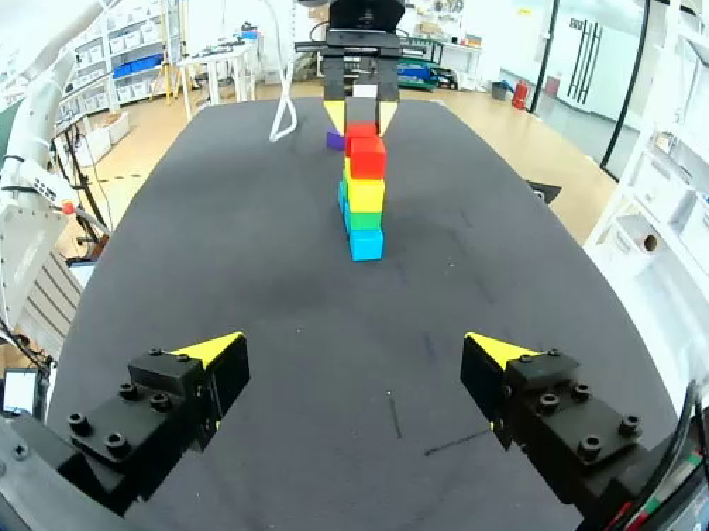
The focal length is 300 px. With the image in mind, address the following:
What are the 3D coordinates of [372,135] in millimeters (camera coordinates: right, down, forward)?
(17, -123, 265)

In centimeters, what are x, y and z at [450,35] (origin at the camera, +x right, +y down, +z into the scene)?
(139.1, -333.6, 323.6)

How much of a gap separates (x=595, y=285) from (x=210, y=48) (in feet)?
9.51

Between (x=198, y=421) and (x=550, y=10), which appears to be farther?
(x=550, y=10)

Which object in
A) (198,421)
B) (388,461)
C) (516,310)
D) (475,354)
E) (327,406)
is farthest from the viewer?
(516,310)

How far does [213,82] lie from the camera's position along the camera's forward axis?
2.27 metres

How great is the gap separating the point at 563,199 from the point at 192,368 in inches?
98.43

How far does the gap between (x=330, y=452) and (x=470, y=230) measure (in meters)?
0.30

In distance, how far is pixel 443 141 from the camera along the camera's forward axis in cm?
54.1

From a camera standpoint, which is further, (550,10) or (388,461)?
(550,10)

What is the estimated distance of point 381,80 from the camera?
0.839 ft

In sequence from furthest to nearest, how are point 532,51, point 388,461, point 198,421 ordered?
point 532,51
point 388,461
point 198,421

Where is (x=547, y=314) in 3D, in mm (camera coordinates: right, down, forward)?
(206, 59, 270)

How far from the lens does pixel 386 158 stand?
47.6cm

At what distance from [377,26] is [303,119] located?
401 millimetres

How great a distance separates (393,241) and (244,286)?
0.17 meters

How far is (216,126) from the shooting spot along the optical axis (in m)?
0.57

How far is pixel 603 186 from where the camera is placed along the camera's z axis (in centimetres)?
209.3

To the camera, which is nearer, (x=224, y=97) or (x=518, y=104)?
(x=224, y=97)

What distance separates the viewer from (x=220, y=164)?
450mm

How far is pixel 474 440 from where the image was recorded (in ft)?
0.63

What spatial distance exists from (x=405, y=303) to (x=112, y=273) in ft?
1.14

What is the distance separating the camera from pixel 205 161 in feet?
1.50
